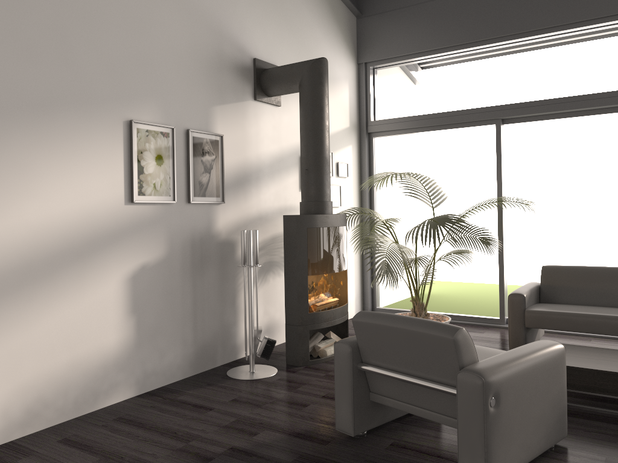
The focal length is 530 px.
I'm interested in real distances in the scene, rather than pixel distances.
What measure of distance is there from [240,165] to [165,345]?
1.65 meters

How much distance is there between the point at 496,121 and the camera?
18.8ft

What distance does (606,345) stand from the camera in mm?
4828

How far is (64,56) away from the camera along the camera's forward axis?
10.9 ft

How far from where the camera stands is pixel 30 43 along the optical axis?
3148mm

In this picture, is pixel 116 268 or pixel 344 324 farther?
pixel 344 324

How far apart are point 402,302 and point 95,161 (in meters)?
4.92

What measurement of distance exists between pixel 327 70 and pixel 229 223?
5.24 ft

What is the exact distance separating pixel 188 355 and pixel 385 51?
164 inches

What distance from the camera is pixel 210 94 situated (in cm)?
440

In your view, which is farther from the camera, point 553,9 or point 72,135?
point 553,9

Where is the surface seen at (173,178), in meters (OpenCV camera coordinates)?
(-1.02, -0.25, 4.03)

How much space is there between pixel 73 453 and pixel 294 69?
11.0 feet

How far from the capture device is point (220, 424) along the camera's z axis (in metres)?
3.19

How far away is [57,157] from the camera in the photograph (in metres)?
3.27

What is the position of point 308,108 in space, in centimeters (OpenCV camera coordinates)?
(0, -89, 462)

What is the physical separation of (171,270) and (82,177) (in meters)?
0.99

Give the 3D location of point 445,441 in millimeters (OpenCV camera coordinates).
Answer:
(735, 1248, 2889)

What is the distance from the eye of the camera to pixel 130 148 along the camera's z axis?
3.72m

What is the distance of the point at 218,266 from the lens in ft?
14.6

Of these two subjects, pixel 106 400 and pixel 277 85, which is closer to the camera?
pixel 106 400

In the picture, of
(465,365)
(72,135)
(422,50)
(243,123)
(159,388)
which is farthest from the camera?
(422,50)

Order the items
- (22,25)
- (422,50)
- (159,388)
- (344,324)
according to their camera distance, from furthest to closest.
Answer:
(422,50) > (344,324) > (159,388) > (22,25)
